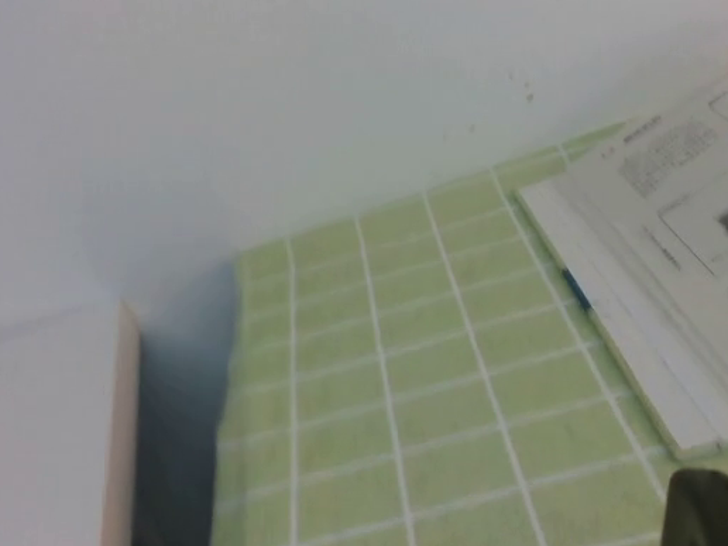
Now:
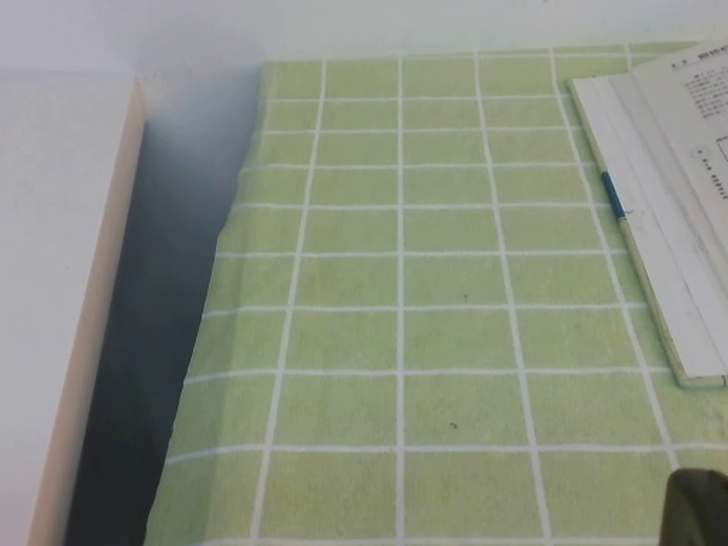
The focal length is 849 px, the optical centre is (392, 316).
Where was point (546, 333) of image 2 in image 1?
[539, 442]
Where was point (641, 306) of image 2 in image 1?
[625, 392]
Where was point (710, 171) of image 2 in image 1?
[660, 246]
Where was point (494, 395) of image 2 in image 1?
[501, 518]
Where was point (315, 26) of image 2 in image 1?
[272, 209]
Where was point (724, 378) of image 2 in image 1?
[717, 443]
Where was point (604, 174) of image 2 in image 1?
[564, 271]
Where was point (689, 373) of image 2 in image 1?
[682, 446]
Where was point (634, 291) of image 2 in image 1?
[615, 378]
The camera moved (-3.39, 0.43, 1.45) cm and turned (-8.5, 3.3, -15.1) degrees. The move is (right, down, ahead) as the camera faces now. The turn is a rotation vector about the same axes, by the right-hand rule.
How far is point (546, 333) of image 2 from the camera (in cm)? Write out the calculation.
Match in image 1: (539, 442)
Lens distortion: small
With the camera's turn undone = (539, 442) rotated by (8.5, -3.3, 15.1) degrees = (467, 343)
Parallax in x = 467 - 546 = -79 px
Pixels from centre = 467 - 392 = 75 px
Depth = (focal length * move right - pixels from centre * move ahead) / parallax = (849 * (-3.39) - 75 * 1.45) / (-79) = (-2878.11 - 108.75) / (-79) = -2986.86 / (-79) = 37.8 cm
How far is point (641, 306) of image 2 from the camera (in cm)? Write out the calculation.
Match in image 1: (625, 392)
Lens distortion: small
With the camera's turn undone = (625, 392) rotated by (8.5, -3.3, 15.1) degrees = (561, 318)
Parallax in x = 561 - 641 = -80 px
Pixels from centre = 561 - 392 = 169 px
Depth = (focal length * move right - pixels from centre * move ahead) / parallax = (849 * (-3.39) - 169 * 1.45) / (-80) = (-2878.11 - 245.05) / (-80) = -3123.16 / (-80) = 39.0 cm
